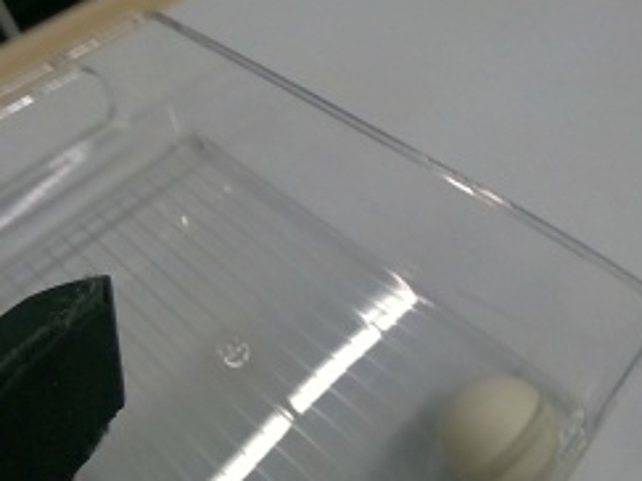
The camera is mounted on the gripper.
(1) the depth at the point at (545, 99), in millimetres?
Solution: 338 millimetres.
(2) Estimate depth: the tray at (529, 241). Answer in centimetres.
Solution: About 27.5 centimetres from the camera.
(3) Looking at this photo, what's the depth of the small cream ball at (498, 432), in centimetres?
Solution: I'd say 17.7 centimetres.
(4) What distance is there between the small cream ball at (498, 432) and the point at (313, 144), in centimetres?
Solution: I get 20.3 centimetres.
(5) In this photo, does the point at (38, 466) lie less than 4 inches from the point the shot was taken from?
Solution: yes
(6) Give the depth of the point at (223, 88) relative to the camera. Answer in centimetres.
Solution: Approximately 37.2 centimetres.
